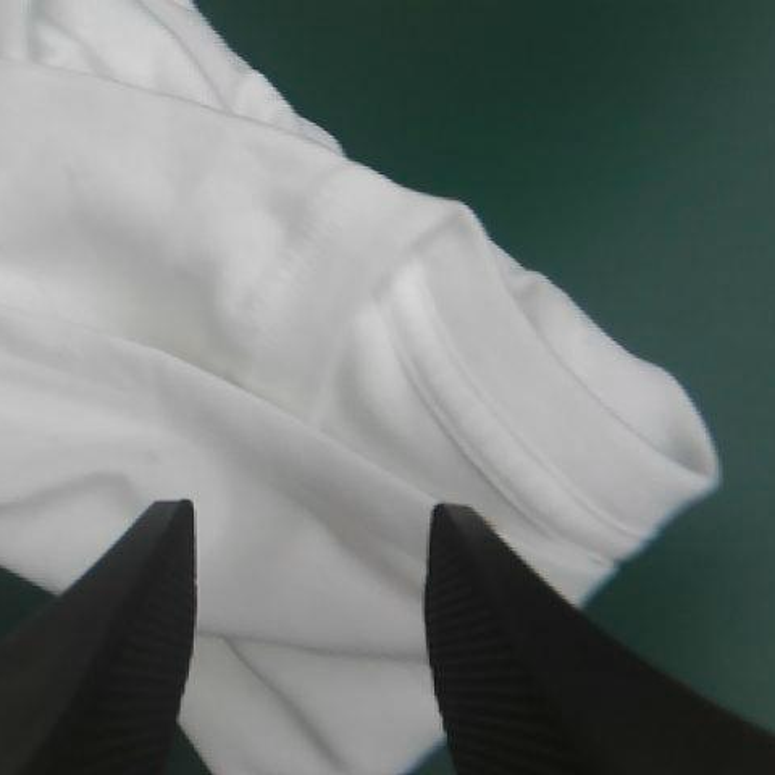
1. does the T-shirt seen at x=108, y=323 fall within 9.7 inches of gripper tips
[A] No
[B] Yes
B
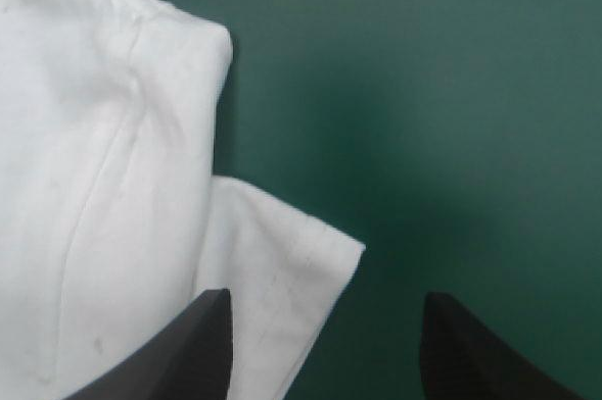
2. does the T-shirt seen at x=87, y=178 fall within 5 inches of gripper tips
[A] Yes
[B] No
A
